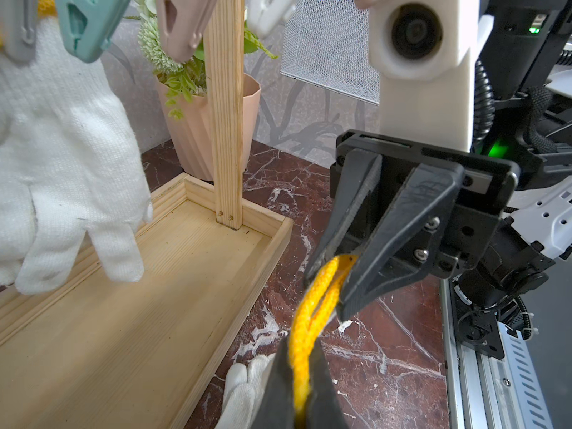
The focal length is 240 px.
The surface at column 536, row 14 appears at a camera distance of 4.9 inches.
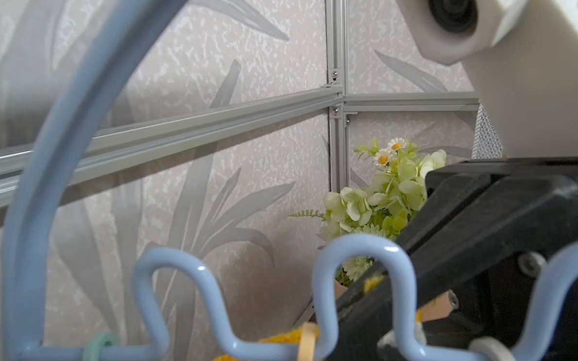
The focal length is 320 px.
The surface at column 240, row 250 appears at a camera distance of 19.2 inches.
